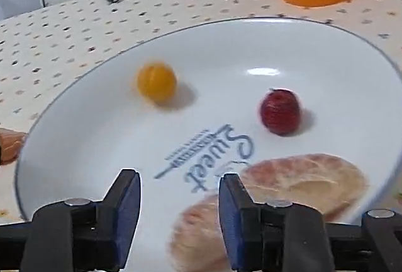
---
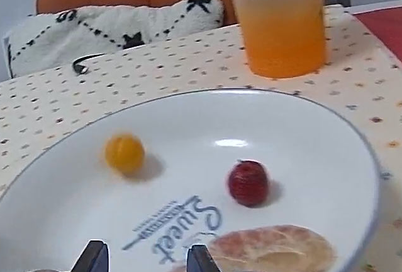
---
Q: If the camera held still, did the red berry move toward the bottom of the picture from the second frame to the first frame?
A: no
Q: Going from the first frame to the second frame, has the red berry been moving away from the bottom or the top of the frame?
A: the top
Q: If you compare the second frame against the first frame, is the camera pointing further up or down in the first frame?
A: down
